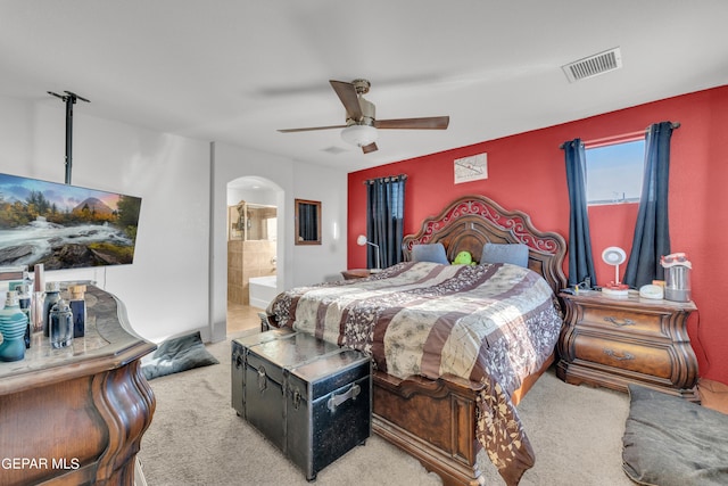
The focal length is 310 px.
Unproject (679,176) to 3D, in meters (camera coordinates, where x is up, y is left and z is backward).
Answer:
(0.58, -2.78, -2.73)

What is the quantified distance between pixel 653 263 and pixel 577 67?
6.19ft

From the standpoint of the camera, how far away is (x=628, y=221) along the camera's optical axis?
9.91 ft

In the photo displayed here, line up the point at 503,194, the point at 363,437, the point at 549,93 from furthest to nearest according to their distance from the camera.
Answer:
the point at 503,194, the point at 549,93, the point at 363,437

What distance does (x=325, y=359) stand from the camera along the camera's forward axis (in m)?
2.01

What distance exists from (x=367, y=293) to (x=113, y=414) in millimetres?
2050

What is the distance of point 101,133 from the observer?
3178 mm

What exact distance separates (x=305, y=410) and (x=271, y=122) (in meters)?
2.79

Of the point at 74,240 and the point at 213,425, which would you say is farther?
the point at 74,240

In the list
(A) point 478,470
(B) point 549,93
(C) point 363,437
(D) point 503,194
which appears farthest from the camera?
(D) point 503,194

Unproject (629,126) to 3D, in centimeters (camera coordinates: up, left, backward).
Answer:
(112, -256, -300)

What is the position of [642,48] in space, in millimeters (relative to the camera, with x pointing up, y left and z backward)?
(1285, -1837, -2053)

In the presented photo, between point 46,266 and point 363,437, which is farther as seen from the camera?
point 46,266

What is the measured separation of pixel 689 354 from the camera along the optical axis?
92.7 inches

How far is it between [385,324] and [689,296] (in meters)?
2.64

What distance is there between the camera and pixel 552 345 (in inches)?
105

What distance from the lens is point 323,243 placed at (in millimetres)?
5328

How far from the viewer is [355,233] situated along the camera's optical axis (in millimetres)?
5621

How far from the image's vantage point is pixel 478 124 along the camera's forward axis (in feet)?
11.0

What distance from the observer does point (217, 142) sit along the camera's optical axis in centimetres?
396

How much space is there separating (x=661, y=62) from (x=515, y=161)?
61.3 inches

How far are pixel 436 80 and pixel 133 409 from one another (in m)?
2.64
